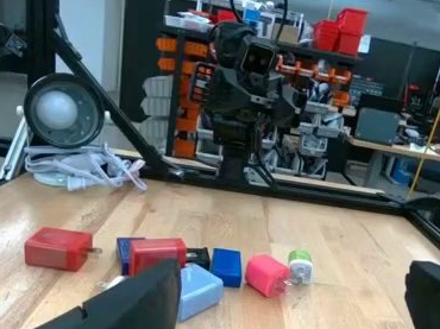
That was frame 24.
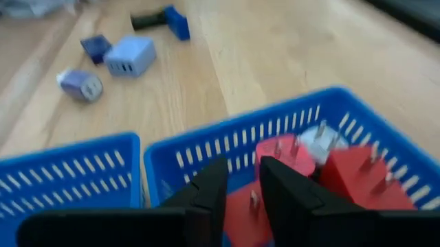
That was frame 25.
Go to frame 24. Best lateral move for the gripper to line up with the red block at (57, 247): left.
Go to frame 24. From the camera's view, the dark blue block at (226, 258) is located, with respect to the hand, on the left.
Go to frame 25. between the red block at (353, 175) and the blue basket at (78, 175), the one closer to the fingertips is the red block.
